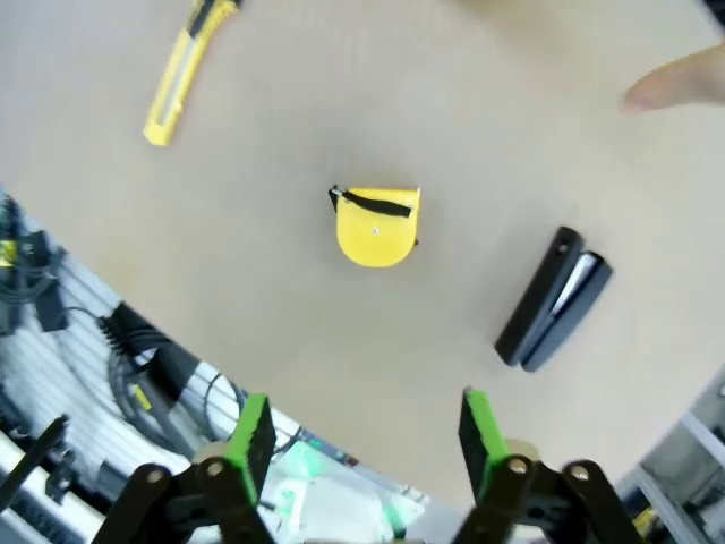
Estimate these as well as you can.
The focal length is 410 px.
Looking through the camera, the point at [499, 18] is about 265 mm away.
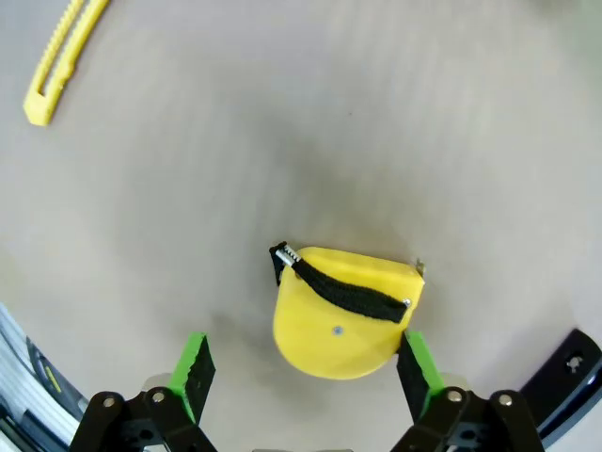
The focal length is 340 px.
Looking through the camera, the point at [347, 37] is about 130 mm away.
